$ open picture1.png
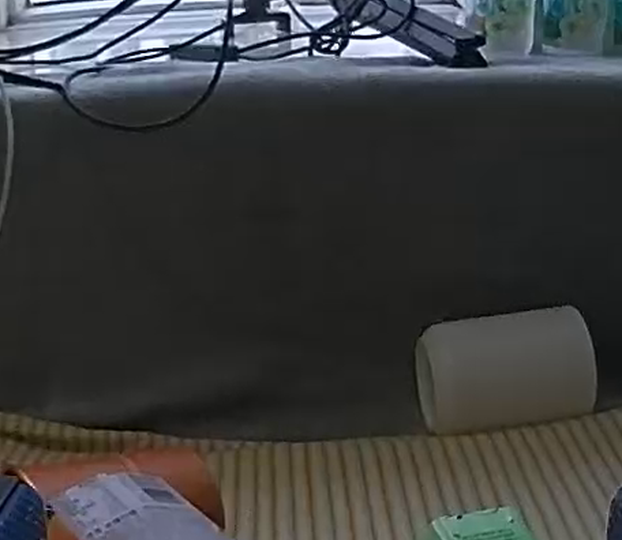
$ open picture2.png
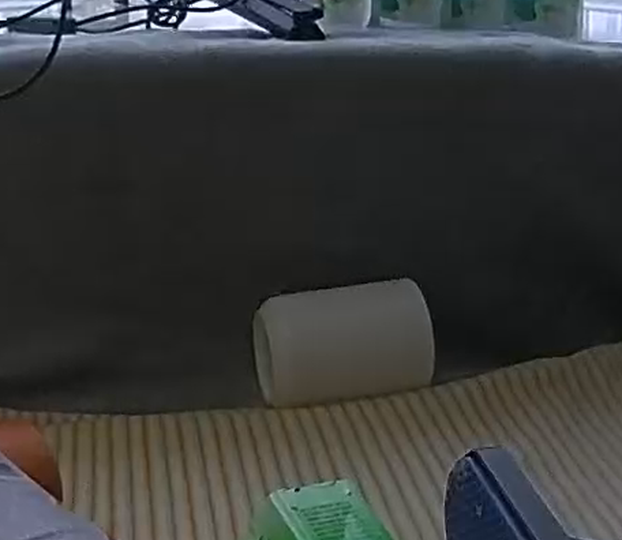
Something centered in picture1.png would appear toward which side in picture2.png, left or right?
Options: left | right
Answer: left
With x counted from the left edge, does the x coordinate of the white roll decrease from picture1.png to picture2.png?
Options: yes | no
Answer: yes
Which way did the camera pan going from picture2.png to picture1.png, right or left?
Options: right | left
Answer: left
